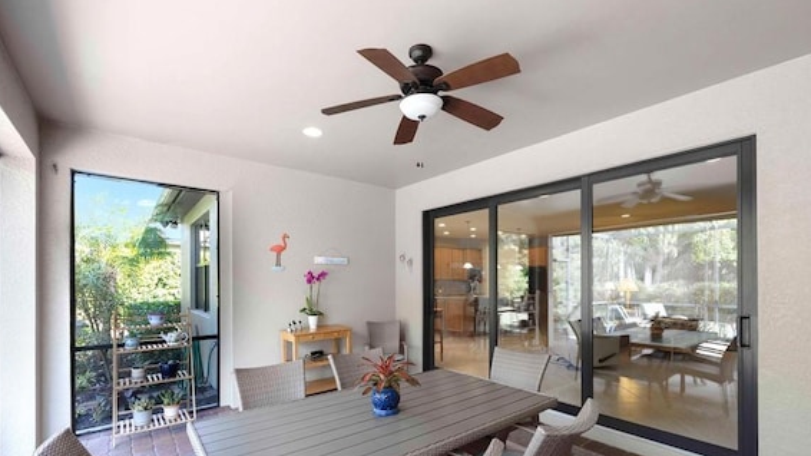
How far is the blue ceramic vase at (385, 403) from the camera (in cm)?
206.1
